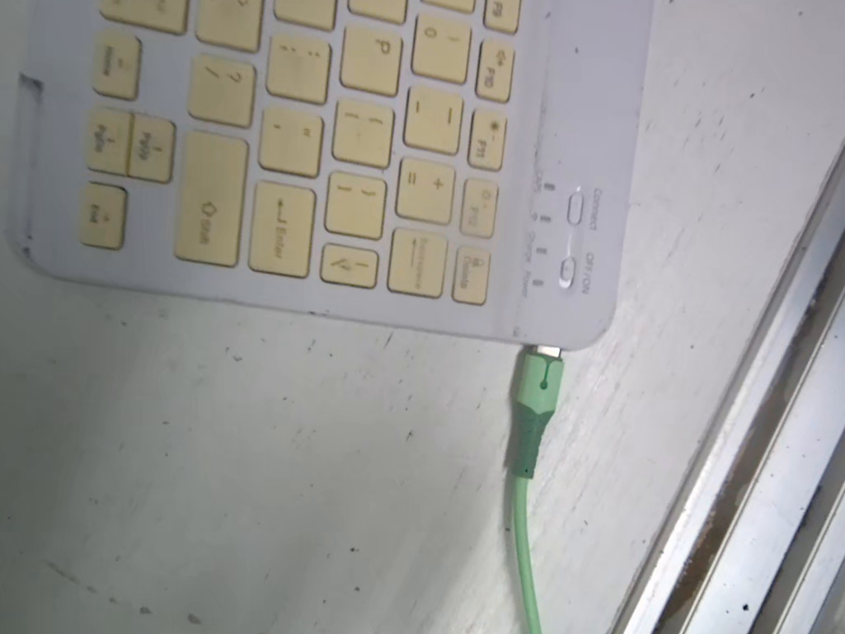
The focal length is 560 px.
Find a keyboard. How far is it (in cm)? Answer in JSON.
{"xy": [328, 102], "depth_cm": 13.9}
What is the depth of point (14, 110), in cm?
12.8
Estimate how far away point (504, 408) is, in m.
0.154
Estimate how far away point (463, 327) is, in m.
0.150
